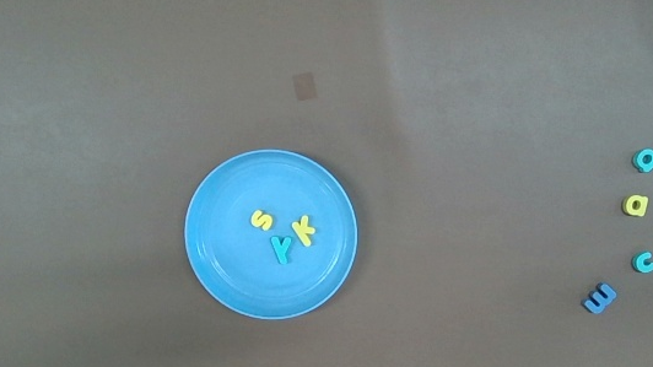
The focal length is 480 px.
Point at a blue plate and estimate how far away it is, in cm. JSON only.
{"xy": [252, 262], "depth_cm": 56.7}
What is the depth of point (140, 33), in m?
0.538
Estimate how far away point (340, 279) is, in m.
0.558
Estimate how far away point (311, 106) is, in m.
0.552
